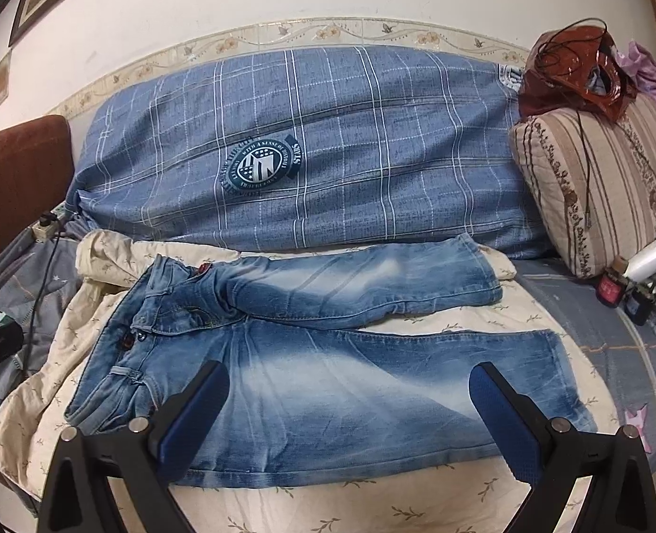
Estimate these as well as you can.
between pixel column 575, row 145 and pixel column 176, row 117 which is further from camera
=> Pixel column 176, row 117 is further.
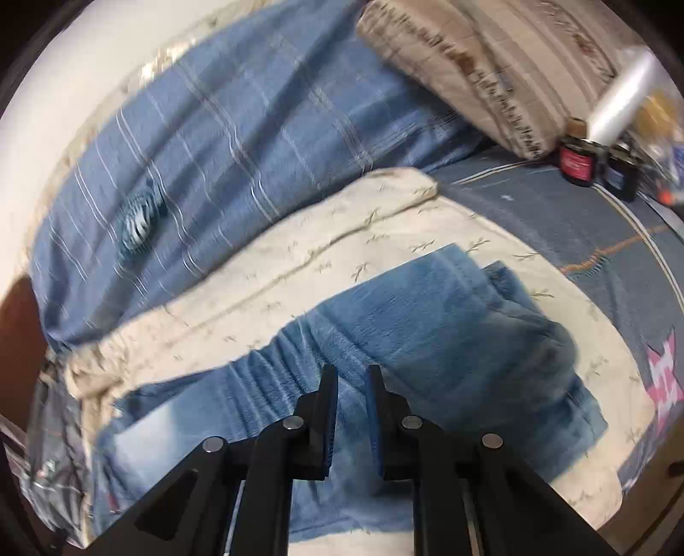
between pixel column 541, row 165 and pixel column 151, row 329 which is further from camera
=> Pixel column 151, row 329 is further.
